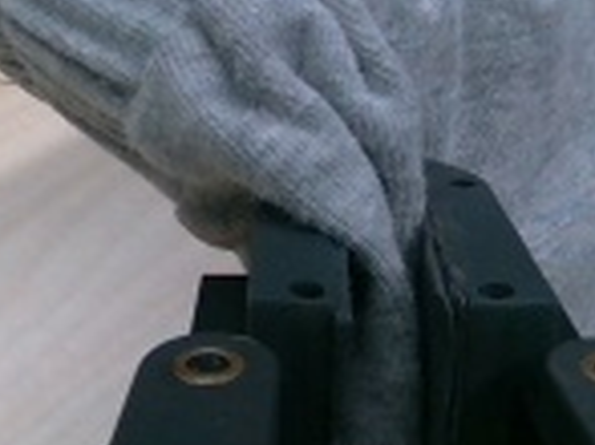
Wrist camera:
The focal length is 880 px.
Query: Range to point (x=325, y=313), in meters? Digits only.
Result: 0.080
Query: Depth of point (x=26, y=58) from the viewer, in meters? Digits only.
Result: 0.112
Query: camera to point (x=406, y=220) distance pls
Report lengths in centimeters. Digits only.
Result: 9.7
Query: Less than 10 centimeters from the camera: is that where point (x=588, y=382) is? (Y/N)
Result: Y.
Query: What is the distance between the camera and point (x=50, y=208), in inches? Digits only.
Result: 9.5
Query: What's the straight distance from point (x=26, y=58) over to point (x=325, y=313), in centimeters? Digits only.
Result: 5.7
